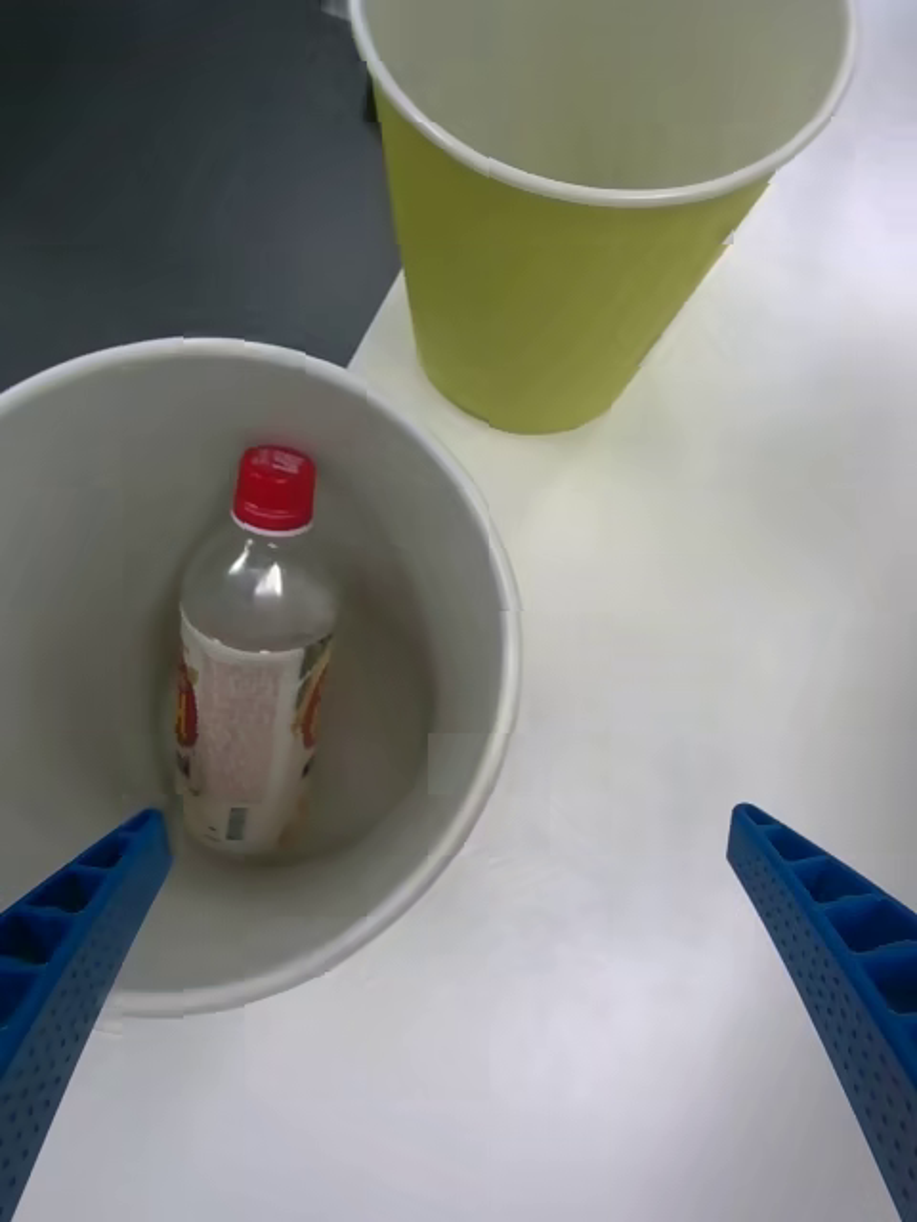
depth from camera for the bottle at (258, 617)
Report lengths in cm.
31.1 cm.
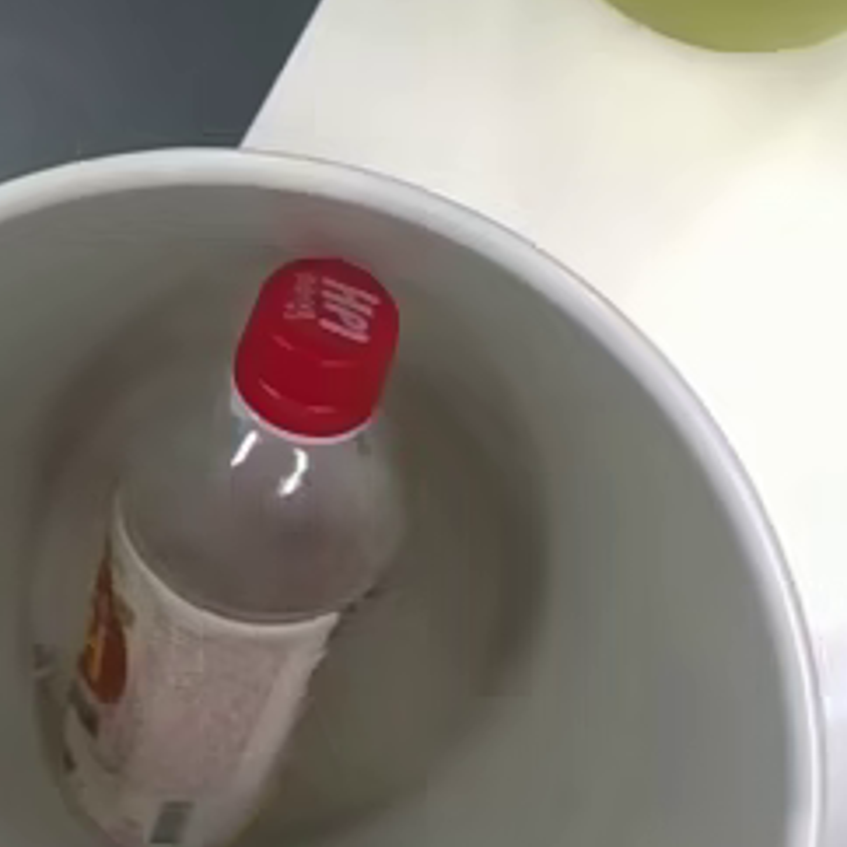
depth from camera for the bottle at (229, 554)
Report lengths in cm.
30.7 cm.
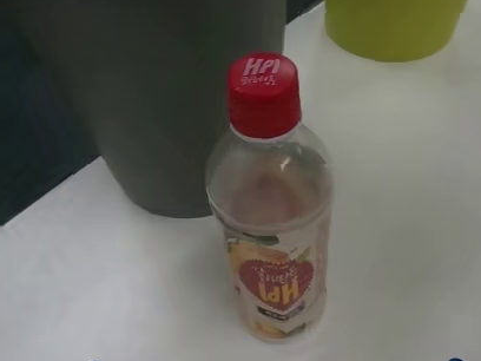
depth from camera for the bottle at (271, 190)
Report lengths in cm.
21.4 cm.
